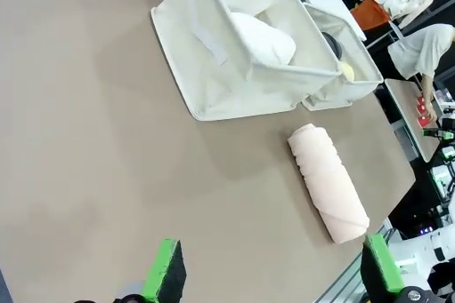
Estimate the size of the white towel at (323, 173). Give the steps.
Real size ≈ 21.0 cm
Opposite edges: (302, 127), (354, 238)
Apparent size = √((354 - 302)² + (238 - 127)²) = 123 px
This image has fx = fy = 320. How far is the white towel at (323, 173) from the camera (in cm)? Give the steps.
Distance from the camera = focal length × real size / apparent size = 320 × 21.0 / 123 = 54.6 cm
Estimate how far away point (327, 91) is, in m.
0.67
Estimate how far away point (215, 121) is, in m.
0.48
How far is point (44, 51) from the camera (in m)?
0.31
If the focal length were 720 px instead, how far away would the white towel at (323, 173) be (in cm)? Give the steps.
Distance from the camera = focal length × real size / apparent size = 720 × 21.0 / 123 = 122.9 cm
